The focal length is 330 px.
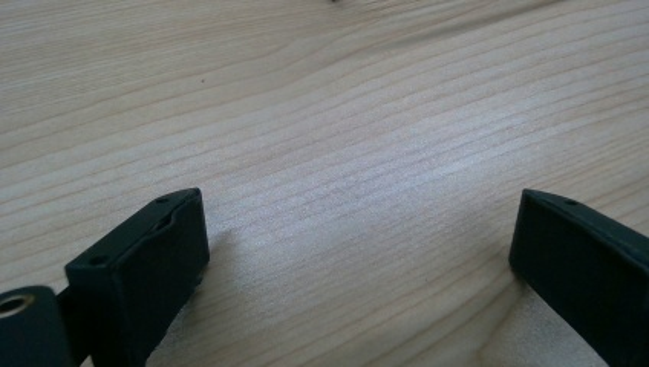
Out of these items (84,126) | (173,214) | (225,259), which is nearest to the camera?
(173,214)

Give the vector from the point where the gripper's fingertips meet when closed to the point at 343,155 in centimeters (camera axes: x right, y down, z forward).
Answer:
(-0.3, -1.7, 0.2)

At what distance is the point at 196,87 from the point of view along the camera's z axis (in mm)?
129

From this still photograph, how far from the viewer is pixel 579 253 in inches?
2.68

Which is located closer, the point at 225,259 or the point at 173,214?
the point at 173,214

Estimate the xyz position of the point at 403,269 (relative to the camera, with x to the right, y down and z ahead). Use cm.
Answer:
(2.3, 2.5, 9.8)

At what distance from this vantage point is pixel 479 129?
12.0 cm

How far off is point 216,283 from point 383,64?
0.102 meters

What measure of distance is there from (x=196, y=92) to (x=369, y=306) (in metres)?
0.099

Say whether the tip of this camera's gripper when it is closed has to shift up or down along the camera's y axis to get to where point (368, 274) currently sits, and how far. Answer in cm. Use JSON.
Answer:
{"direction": "down", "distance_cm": 1.9}

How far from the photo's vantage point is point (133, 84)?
12.9 cm

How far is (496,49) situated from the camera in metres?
0.138

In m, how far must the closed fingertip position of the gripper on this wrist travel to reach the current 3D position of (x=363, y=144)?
0.022

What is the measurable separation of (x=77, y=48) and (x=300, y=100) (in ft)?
0.325

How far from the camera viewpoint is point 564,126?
0.121 m

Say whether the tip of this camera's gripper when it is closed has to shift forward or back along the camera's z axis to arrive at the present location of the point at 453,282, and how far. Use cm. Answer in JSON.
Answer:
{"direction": "back", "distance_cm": 1.7}

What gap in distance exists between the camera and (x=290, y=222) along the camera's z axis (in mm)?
105

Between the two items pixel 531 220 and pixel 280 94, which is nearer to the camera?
pixel 531 220

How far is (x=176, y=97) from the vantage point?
0.127m

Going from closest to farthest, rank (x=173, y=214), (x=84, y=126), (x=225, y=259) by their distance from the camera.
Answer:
(x=173, y=214) → (x=225, y=259) → (x=84, y=126)

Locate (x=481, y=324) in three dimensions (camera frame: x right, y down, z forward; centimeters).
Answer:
(4.3, 3.9, 9.1)

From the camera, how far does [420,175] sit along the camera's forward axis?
0.368ft

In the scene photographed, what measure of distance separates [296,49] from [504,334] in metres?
0.124

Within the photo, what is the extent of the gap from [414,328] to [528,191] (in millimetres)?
47

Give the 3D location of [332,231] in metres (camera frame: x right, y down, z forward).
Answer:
(0.003, 0.015, 0.103)

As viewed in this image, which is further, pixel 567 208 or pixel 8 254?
pixel 8 254
